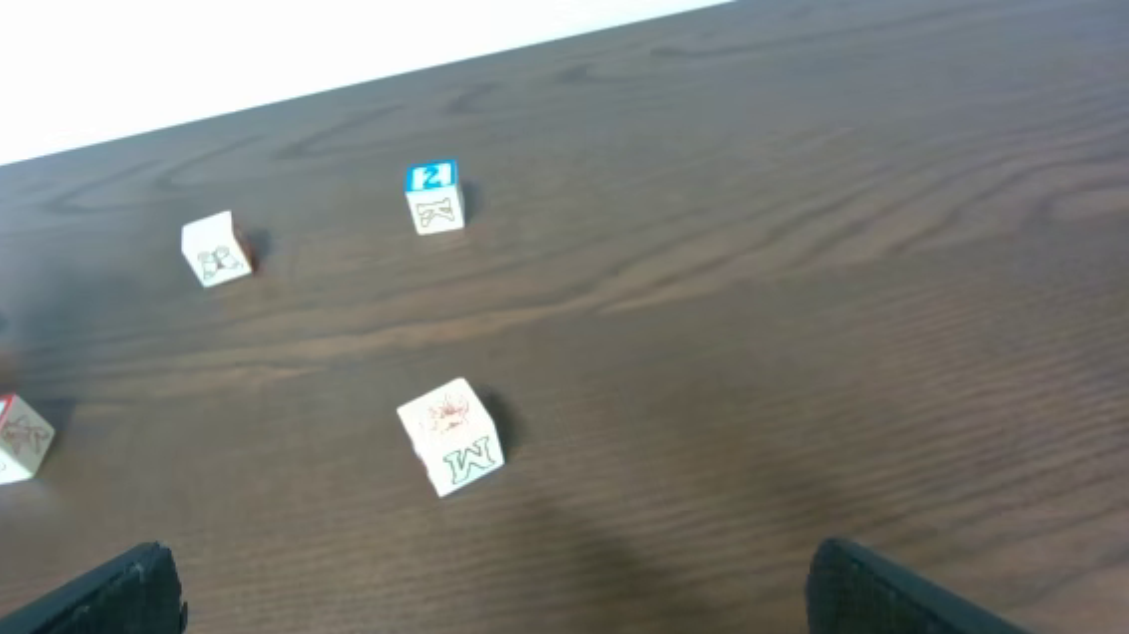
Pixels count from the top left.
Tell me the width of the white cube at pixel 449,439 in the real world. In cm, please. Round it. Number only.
3
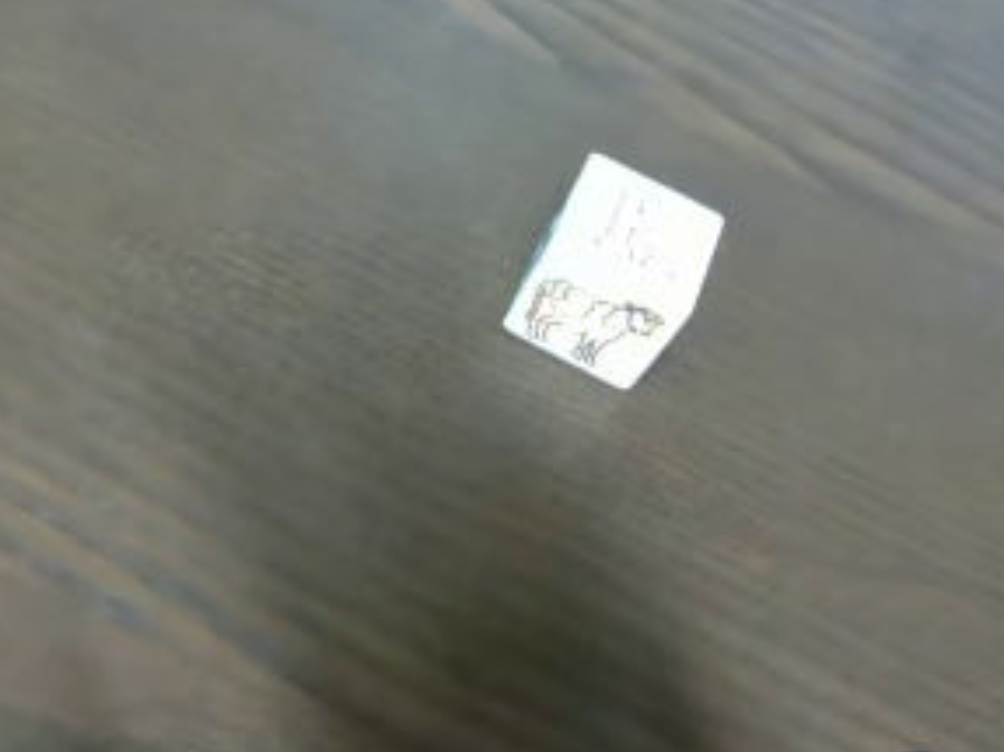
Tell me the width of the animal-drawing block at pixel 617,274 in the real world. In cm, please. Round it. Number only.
3
